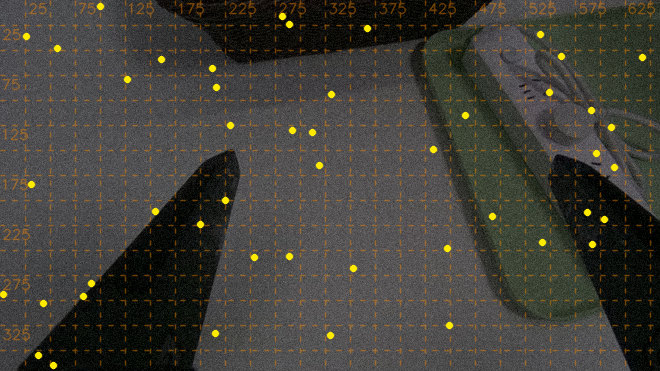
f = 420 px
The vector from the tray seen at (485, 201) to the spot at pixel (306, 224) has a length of 14 centimeters.
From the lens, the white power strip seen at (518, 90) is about 33 centimeters away.
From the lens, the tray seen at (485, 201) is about 32 centimeters away.
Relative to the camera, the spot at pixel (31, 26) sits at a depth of 40 centimeters.
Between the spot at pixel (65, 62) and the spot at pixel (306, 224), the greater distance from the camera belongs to the spot at pixel (65, 62).
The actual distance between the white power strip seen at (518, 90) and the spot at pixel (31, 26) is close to 44 centimeters.
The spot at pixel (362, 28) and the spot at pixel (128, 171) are 22 centimeters apart.
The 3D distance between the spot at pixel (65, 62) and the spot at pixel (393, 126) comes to 29 centimeters.
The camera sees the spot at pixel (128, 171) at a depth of 34 centimeters.
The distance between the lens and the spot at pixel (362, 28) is 36 centimeters.
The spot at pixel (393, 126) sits 36 centimeters from the camera.
